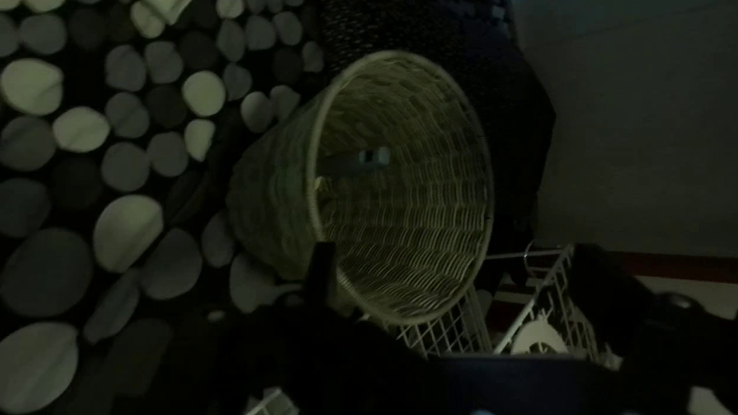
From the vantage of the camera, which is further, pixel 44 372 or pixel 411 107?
pixel 411 107

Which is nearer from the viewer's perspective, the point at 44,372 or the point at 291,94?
the point at 44,372

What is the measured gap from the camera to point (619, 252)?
1309 millimetres

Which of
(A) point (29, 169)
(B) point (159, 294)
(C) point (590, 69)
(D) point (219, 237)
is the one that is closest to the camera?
(A) point (29, 169)

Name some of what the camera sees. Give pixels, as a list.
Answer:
- white hanger (539, 336)

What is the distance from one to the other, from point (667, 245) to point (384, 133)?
1.05 m

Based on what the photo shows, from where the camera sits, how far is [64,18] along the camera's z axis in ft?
1.46

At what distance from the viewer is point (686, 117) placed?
106.9 cm

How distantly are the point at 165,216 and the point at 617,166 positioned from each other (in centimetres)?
117.1

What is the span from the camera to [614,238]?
130.2cm

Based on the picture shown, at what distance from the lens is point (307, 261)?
15.94 inches

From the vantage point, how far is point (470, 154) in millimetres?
548

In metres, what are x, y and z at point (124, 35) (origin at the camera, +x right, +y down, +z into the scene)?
(-0.277, -0.196, 0.494)

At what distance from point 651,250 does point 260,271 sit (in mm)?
1167

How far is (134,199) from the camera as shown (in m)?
0.48

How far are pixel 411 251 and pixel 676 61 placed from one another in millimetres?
928

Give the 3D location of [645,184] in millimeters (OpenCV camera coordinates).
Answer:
(759, -63, 1185)

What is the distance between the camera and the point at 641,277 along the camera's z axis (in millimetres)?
1233
